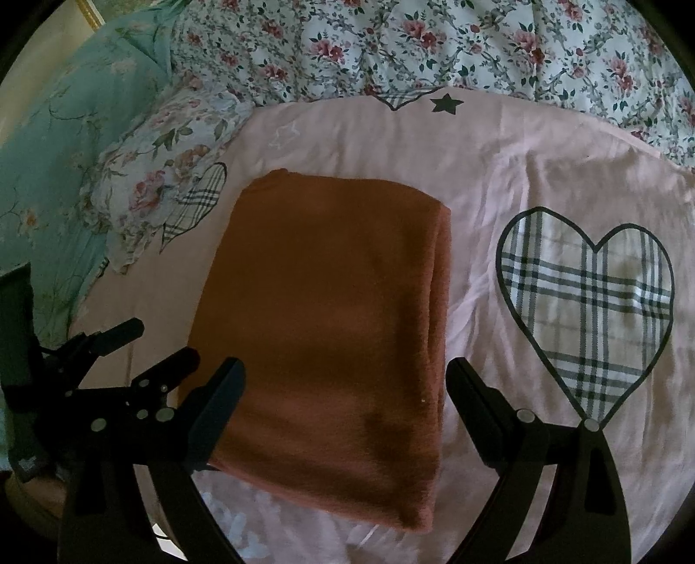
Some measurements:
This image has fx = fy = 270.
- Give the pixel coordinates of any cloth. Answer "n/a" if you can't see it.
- [330, 313]
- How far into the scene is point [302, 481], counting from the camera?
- 0.145 meters
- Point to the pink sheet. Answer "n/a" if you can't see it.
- [500, 174]
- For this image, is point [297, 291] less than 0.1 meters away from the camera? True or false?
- False
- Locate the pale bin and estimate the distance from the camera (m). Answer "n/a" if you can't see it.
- n/a
